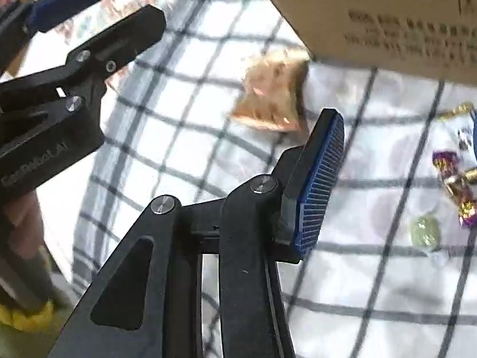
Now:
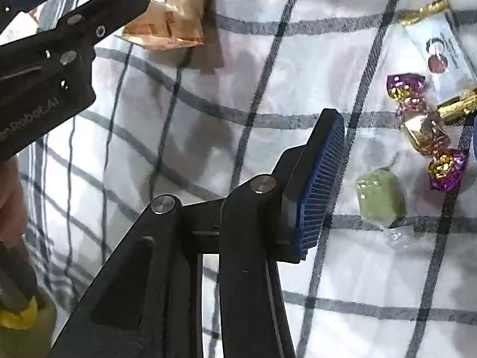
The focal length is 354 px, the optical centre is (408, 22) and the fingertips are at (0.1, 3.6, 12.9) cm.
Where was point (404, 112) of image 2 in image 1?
[443, 175]
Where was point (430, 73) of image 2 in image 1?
[460, 151]
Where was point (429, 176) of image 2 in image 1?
[459, 217]
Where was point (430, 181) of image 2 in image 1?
[460, 221]
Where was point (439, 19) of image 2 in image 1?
[466, 117]
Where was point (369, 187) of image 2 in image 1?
[418, 225]
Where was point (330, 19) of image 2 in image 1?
[392, 116]
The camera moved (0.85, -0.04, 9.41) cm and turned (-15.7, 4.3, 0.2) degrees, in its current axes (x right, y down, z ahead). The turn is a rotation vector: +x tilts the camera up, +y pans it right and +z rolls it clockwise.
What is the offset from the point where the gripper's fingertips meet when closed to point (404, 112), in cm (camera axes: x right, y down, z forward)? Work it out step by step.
Match in image 1: (443, 175)
Lens distortion: too large to triangulate
Depth by eye ≈ 15.5 cm
Right of the camera = (x - centre x) · depth / focal length = (404 - 408) · 15.5 / 354 = -0.2 cm
Down from the camera = (y - centre y) · depth / focal length = (112 - 22) · 15.5 / 354 = 3.9 cm
Offset = (right, down, depth) - fingertips = (-0.2, 3.9, 15.5) - (0.1, 3.6, 12.9) = (-0.3, 0.3, 2.6) cm
Between the fingers? no
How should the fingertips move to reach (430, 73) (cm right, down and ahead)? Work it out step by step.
Match in image 1: (460, 151)
Lens distortion: too large to triangulate
Depth by eye ≈ 16.3 cm
Right of the camera = (x - centre x) · depth / focal length = (430 - 408) · 16.3 / 354 = 1.0 cm
Down from the camera = (y - centre y) · depth / focal length = (73 - 22) · 16.3 / 354 = 2.3 cm
Offset = (right, down, depth) - fingertips = (1.0, 2.3, 16.3) - (0.1, 3.6, 12.9) = (0.9, -1.3, 3.4) cm
Between the fingers? no
